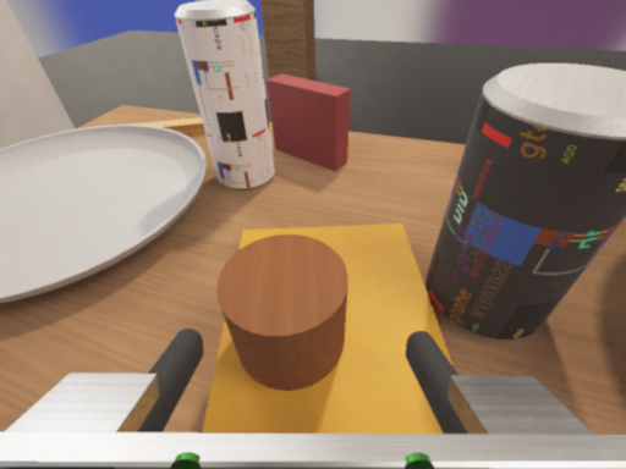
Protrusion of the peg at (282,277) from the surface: 0.05 m
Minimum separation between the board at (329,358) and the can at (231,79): 0.06 m
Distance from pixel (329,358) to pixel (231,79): 0.19 m
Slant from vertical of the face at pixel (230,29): 0°
